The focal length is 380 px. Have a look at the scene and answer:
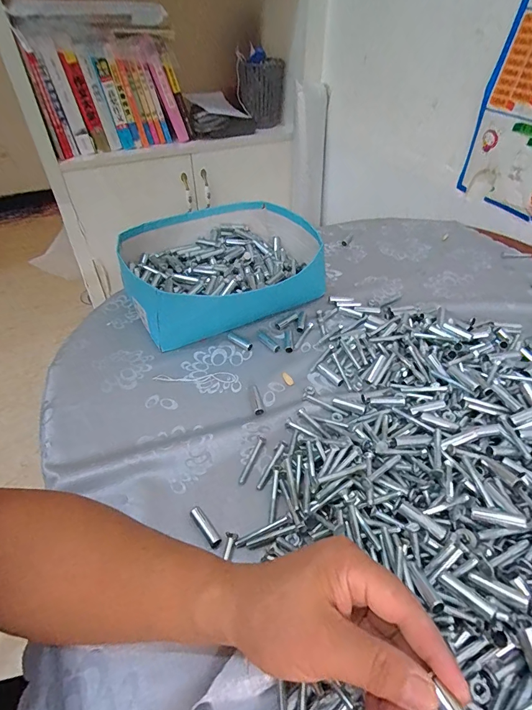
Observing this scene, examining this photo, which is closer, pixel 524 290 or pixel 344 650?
pixel 344 650

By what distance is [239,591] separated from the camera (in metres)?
0.233

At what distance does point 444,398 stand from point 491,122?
0.630 meters

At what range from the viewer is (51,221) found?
93.30 inches

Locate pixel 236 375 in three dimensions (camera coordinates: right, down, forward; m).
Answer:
(-0.039, 0.027, 0.494)

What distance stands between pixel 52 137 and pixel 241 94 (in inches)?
23.11

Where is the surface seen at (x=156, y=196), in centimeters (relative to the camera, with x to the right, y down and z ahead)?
(-35.0, -50.7, 120.6)

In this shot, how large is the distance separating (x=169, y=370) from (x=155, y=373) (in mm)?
18

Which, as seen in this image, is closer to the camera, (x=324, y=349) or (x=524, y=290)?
(x=324, y=349)

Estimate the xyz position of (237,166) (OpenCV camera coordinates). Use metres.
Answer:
(-0.094, -0.612, 1.231)

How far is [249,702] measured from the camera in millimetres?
262

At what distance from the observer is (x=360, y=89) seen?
1079 millimetres

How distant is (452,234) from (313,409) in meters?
0.557

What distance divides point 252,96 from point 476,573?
1371 mm

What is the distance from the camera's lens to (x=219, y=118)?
1.177m

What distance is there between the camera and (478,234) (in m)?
0.769

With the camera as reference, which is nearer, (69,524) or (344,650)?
(344,650)

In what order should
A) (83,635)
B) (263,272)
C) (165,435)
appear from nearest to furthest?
(83,635)
(165,435)
(263,272)

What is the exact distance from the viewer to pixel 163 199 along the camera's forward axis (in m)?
1.219

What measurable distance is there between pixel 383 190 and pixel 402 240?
1.512 feet

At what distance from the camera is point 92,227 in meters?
1.186

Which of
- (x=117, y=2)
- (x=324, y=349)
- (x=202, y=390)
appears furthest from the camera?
(x=117, y=2)

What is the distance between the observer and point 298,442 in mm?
406
